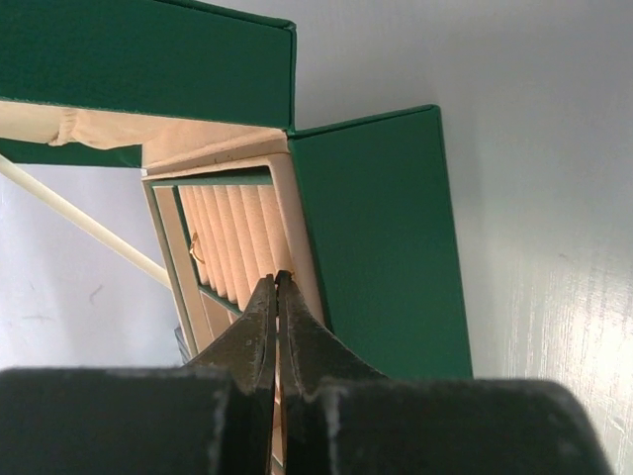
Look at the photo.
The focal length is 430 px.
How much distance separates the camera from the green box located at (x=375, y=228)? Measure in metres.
Somewhere near 0.137 metres.
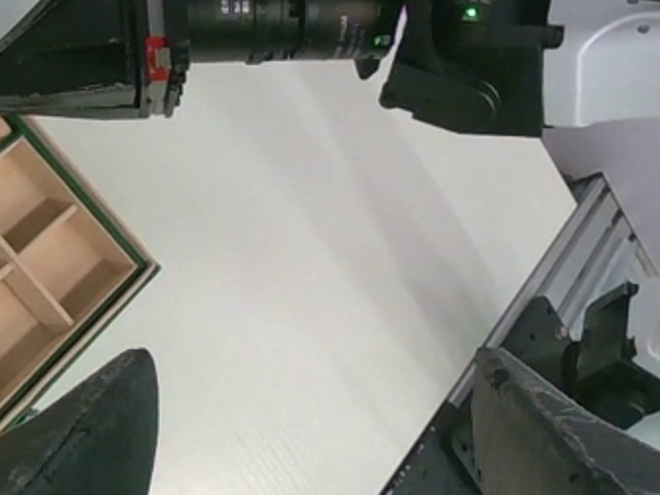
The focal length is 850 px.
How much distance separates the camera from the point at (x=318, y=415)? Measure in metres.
Somewhere near 0.550 metres.
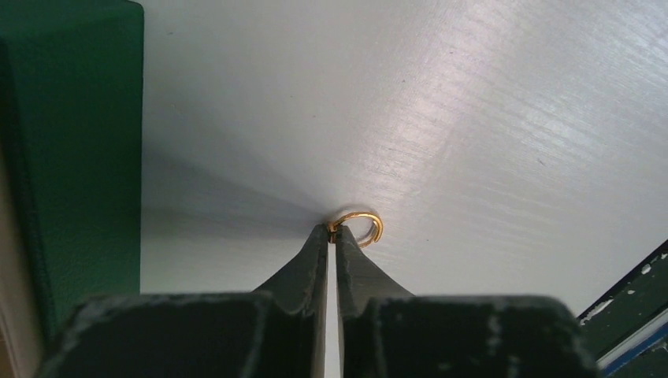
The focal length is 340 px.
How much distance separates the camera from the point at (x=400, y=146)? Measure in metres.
Somewhere near 0.133 metres.
